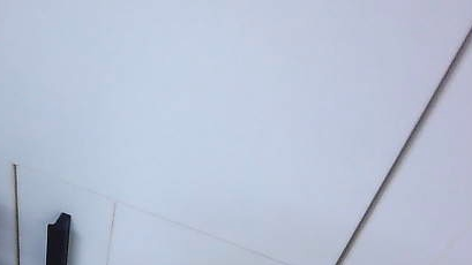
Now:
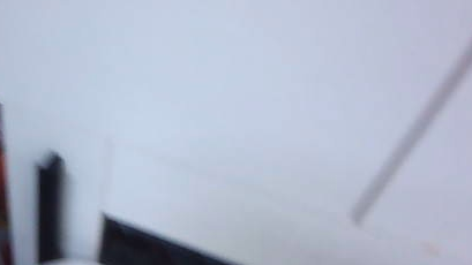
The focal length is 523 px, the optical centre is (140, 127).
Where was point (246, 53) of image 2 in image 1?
[232, 127]
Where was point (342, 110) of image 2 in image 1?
[315, 175]
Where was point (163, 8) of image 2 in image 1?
[161, 89]
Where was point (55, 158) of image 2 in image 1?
[65, 218]
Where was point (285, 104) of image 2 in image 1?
[267, 170]
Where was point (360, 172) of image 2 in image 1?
[336, 230]
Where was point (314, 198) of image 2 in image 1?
[298, 254]
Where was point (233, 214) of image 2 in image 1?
out of view
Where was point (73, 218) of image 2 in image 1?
out of view
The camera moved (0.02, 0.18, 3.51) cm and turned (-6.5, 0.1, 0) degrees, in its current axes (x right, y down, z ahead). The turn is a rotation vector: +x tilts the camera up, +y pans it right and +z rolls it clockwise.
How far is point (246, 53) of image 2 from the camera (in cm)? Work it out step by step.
In image 1: (232, 127)
Lens distortion: small
With the camera's turn undone = (232, 127) rotated by (6.5, -0.1, 0) degrees = (232, 67)
Parallax in x = 232 - 246 = -14 px
Pixels from centre = 232 - 140 = 92 px
Depth = (focal length * move right - pixels from centre * move ahead) / parallax = (523 * 0.02 - 92 * 3.51) / (-14) = (10.46 - 322.92) / (-14) = -312.46 / (-14) = 22.3 cm
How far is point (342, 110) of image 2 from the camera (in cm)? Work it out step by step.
In image 1: (315, 175)
Lens distortion: small
With the camera's turn undone = (315, 175) rotated by (6.5, -0.1, 0) degrees = (313, 116)
Parallax in x = 313 - 342 = -29 px
Pixels from centre = 313 - 140 = 173 px
Depth = (focal length * move right - pixels from centre * move ahead) / parallax = (523 * 0.02 - 173 * 3.51) / (-29) = (10.46 - 607.23) / (-29) = -596.77 / (-29) = 20.6 cm
